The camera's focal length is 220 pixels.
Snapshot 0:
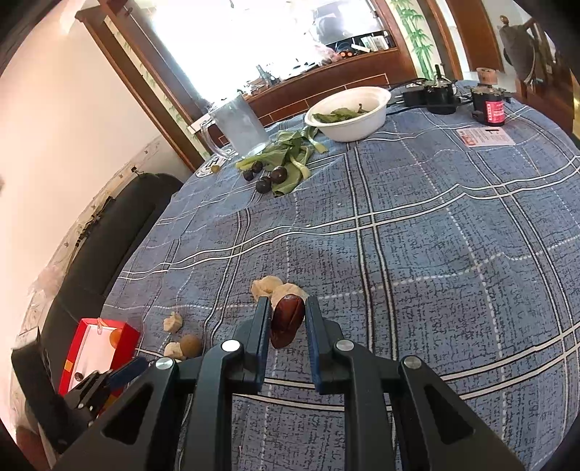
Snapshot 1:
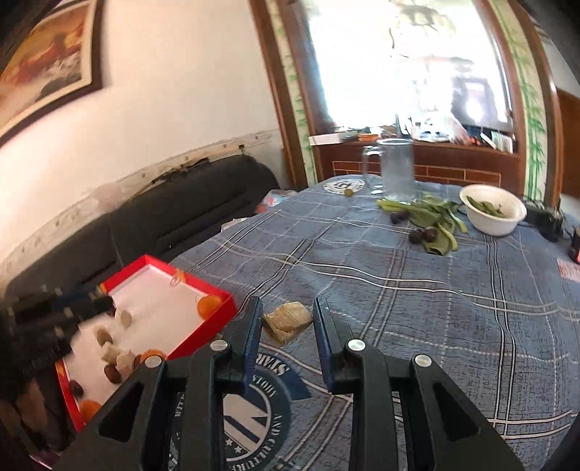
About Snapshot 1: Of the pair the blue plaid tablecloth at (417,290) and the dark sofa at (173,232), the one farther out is the dark sofa.
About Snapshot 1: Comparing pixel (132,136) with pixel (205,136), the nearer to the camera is pixel (132,136).
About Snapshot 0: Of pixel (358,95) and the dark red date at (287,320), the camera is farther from pixel (358,95).
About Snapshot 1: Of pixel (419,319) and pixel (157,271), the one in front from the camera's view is pixel (419,319).
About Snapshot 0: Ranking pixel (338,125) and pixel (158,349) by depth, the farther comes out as pixel (338,125).
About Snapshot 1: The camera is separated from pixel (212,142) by 1281 millimetres.
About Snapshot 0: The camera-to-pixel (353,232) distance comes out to 196 millimetres.
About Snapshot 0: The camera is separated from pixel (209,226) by 332 millimetres.
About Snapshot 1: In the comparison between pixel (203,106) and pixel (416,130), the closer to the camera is pixel (416,130).
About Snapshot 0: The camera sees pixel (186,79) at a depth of 1019 millimetres.
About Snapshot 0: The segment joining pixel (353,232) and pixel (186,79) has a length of 1503 millimetres.
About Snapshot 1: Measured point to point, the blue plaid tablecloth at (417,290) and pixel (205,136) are 1419 millimetres apart.
